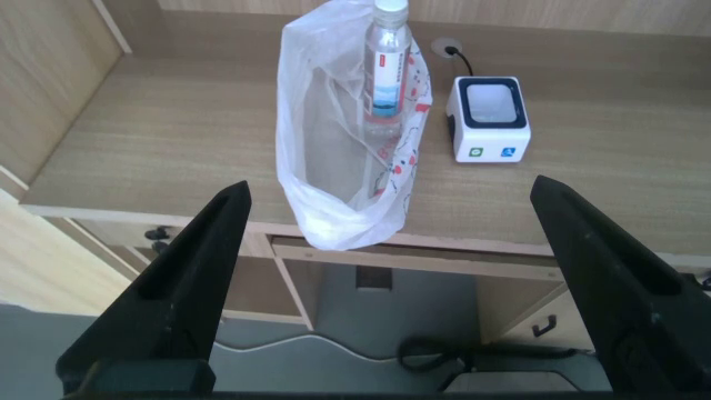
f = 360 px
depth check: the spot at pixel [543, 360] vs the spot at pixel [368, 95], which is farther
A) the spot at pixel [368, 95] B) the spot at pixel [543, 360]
B
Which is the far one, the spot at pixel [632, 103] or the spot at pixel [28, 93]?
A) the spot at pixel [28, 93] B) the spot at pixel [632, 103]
B
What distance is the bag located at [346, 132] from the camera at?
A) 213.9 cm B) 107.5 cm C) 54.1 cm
C
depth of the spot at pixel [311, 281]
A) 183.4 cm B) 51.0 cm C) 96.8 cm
C
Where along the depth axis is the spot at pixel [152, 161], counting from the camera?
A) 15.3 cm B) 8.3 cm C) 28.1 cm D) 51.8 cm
D
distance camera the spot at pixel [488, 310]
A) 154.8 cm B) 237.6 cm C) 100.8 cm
C
